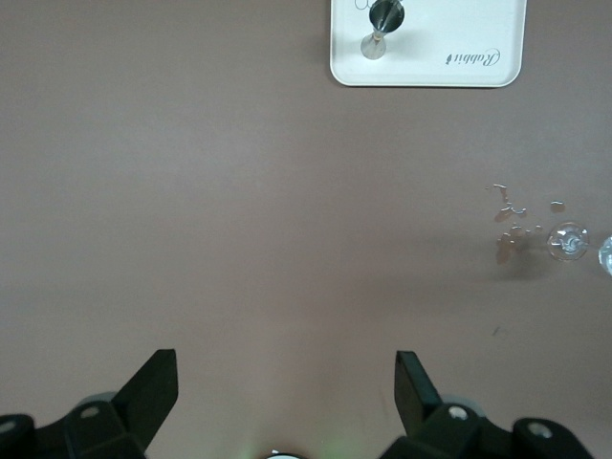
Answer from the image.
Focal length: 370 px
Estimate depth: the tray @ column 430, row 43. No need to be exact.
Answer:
60 cm
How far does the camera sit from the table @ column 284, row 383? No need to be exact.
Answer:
68 cm
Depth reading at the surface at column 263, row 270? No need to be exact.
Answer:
66 cm
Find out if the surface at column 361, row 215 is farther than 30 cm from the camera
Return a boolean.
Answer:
true
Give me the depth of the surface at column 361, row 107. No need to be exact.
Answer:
61 cm
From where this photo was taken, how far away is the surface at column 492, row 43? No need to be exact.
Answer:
59 cm
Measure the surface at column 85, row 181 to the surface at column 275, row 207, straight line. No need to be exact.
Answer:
33 cm
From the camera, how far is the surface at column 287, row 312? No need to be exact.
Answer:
66 cm
